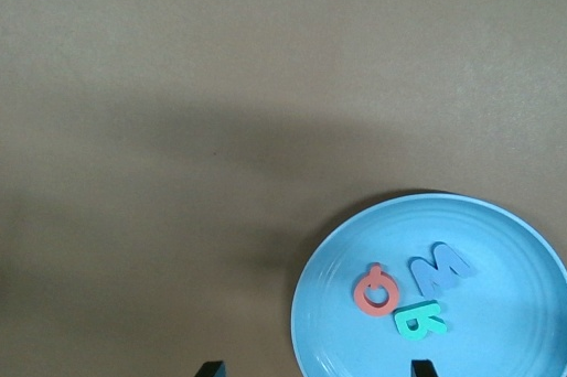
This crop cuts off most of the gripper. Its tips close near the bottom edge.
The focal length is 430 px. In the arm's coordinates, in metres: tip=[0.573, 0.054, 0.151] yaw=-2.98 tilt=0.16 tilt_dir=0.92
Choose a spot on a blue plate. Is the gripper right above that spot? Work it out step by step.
Blue plate: at (458, 255)
Going straight down, the gripper lands at: (352, 257)
Offset right in the picture ≈ 0.073 m
Offset up in the picture ≈ 0.003 m
Picture right, in the arm's axes = (cos(yaw), sin(yaw)) = (cos(-2.98), sin(-2.98)) = (-0.987, -0.161)
Picture up, in the arm's axes = (-sin(yaw), cos(yaw)) = (0.161, -0.987)
Move = offset right × picture right + offset up × picture up = 0.073 × (-0.987, -0.161) + 0.003 × (0.161, -0.987) = (-0.072, -0.015) m
New position = tip + move = (0.573, 0.054) + (-0.072, -0.015) = (0.501, 0.039) m
Length of the move = √((-0.072)² + (-0.015)²) = 0.074 m
Lined up (within 0.02 m)? 0.074 ≥ 0.02, so no
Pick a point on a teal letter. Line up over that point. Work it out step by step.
Teal letter: at (416, 319)
Going straight down, the gripper lands at: (352, 257)
Offset right in the picture ≈ 0.046 m
Offset up in the picture ≈ -0.046 m
Picture right, in the arm's axes = (cos(yaw), sin(yaw)) = (cos(-2.98), sin(-2.98)) = (-0.987, -0.161)
Picture up, in the arm's axes = (-sin(yaw), cos(yaw)) = (0.161, -0.987)
Move = offset right × picture right + offset up × picture up = 0.046 × (-0.987, -0.161) + (-0.046) × (0.161, -0.987) = (-0.053, 0.038) m
New position = tip + move = (0.573, 0.054) + (-0.053, 0.038) = (0.520, 0.092) m
Length of the move = √((-0.053)² + 0.038²) = 0.065 m
Lined up to begin with (within 0.02 m)? 0.065 ≥ 0.02, so no
